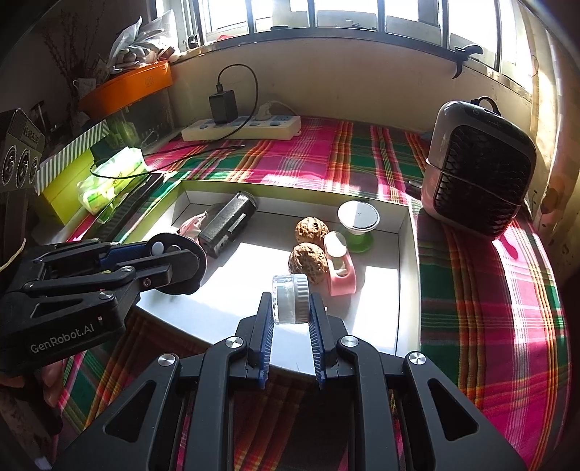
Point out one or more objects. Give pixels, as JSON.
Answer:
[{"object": "small clear jar", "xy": [290, 298]}]

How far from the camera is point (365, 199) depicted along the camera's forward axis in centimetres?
18.2

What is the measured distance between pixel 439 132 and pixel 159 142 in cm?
57.5

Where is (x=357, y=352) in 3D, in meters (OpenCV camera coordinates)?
(0.025, 0.040, 0.072)

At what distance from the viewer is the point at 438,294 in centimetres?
15.3

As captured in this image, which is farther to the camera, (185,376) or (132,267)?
(132,267)

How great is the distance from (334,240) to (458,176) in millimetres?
137

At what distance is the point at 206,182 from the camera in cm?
22.1

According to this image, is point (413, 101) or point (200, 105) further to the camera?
point (200, 105)

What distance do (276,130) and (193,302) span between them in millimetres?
312

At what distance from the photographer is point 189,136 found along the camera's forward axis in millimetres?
414

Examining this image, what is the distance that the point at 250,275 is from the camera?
0.588 feet

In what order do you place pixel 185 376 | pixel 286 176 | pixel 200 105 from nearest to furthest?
pixel 185 376 → pixel 286 176 → pixel 200 105

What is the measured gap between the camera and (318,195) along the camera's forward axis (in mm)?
196

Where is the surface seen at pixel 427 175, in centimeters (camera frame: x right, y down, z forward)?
(14.3, -6.9, 18.9)

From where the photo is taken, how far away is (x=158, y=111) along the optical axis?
0.437 m

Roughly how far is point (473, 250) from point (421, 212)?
0.075m

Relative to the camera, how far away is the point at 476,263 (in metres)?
0.167
